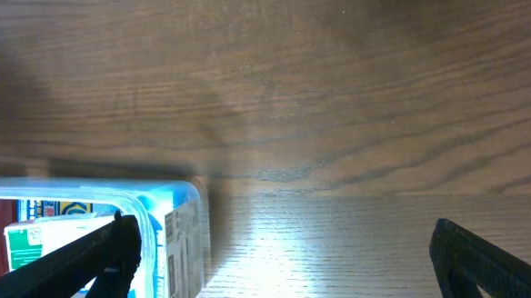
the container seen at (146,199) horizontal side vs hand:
left
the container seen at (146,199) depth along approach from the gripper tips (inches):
4.3
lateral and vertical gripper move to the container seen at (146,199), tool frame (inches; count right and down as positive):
-4.1, 2.6
